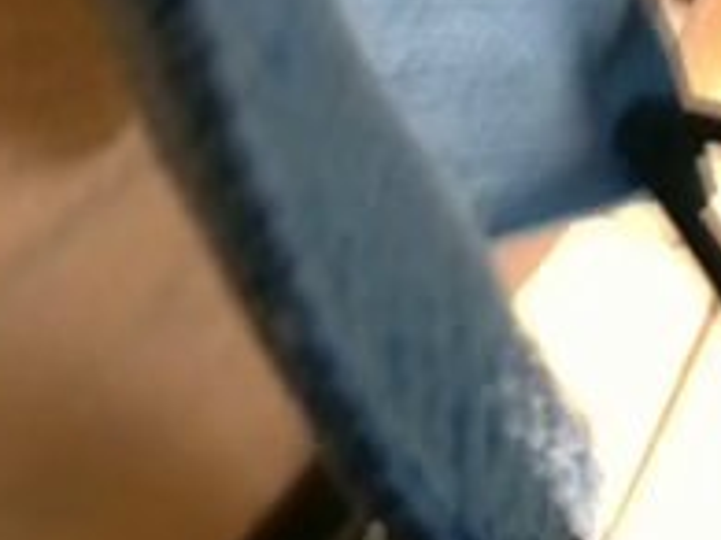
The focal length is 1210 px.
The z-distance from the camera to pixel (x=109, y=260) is 24.8 cm.
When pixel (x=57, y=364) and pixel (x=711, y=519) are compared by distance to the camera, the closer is pixel (x=57, y=364).
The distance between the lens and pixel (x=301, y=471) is 51.0 cm.
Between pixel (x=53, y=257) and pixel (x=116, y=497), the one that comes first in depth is pixel (x=53, y=257).
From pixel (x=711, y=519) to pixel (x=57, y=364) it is 315.6 cm.
